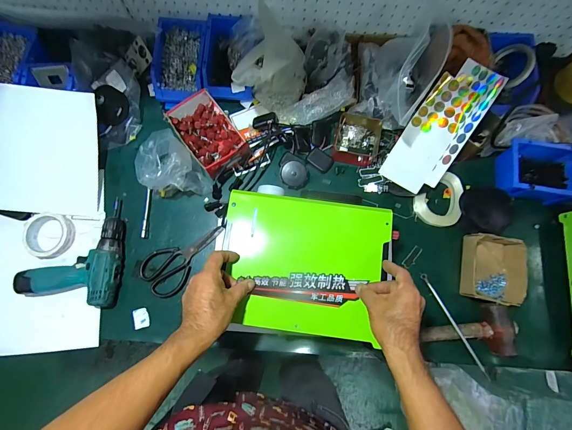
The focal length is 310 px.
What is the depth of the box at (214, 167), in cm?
70.6
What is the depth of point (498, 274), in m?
0.62
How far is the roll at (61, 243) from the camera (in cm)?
67.6
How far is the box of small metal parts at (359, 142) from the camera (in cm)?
72.2
